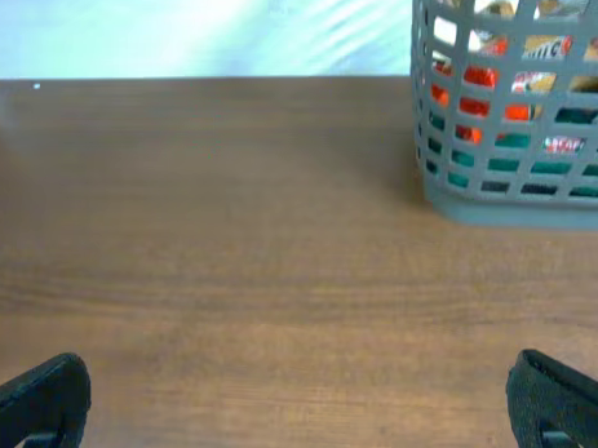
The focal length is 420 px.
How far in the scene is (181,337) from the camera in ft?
0.99

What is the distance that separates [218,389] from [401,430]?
4.62 inches

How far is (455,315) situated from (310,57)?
0.44 m

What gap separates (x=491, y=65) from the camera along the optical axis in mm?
254

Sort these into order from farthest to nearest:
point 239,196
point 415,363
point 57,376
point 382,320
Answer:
point 239,196, point 382,320, point 415,363, point 57,376

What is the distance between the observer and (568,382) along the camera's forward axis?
7.7cm

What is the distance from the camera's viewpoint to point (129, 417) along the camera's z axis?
263 millimetres

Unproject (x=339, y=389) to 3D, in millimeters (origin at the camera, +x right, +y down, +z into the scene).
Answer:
(26, 107, 268)

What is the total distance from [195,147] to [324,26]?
252 mm

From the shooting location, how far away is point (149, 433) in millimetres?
255

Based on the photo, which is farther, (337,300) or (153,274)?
(153,274)

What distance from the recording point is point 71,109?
0.58 m

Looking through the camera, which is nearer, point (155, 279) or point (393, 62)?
point (155, 279)

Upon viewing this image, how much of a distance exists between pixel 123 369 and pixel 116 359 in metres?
0.01

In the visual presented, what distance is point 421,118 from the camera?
0.33 m

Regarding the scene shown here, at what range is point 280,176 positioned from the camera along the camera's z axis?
44.0 centimetres

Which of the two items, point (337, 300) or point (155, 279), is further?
point (155, 279)

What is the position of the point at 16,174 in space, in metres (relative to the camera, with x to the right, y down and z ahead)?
(-0.314, -0.054, 0.470)

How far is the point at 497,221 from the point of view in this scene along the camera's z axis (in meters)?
0.36

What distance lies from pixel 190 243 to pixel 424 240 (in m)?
0.20

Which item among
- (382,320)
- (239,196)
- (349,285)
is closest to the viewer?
(382,320)

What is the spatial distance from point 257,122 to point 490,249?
0.32 meters

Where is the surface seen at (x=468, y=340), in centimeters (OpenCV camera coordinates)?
(11.8, 8.1, 28.8)
